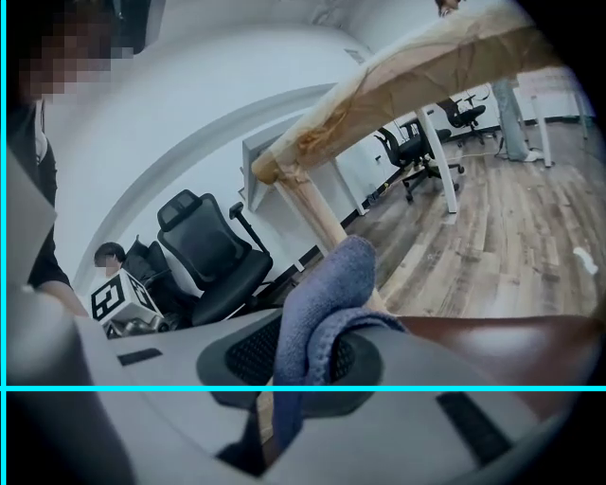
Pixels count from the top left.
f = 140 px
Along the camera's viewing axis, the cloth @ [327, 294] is 8cm out.
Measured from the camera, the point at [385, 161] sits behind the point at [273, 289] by 31cm.
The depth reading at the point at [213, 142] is 97cm.
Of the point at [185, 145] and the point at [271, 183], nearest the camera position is the point at [271, 183].
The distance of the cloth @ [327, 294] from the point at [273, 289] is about 128cm.
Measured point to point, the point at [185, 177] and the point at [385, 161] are 227cm apart.
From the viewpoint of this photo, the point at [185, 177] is 93cm away.
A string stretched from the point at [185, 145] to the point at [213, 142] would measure 24cm.
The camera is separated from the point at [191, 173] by 95cm.
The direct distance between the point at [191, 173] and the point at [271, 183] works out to 128cm.
